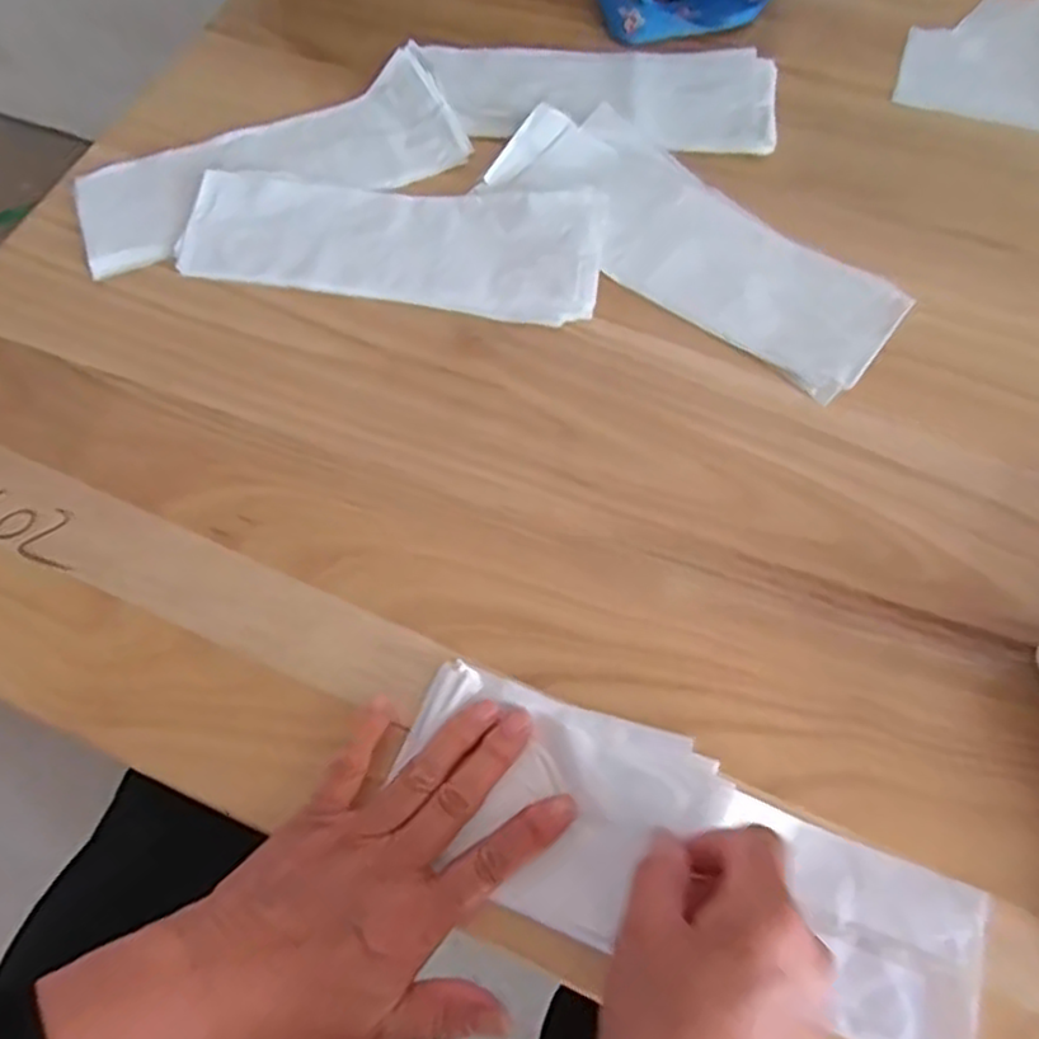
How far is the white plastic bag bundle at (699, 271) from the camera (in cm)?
51.0
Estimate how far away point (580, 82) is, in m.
0.552
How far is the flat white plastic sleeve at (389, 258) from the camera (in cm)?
51.4
